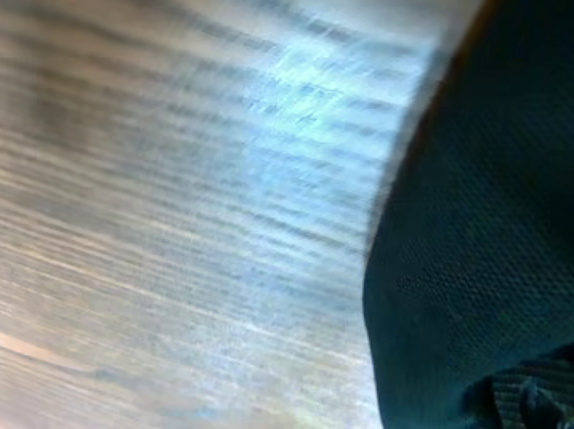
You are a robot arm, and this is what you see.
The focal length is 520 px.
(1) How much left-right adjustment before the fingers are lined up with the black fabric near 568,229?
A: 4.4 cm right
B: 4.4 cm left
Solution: A: 4.4 cm right
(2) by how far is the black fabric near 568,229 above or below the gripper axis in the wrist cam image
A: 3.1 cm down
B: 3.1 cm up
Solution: B: 3.1 cm up
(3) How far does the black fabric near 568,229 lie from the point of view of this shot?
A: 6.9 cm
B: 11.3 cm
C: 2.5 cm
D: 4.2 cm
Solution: A: 6.9 cm
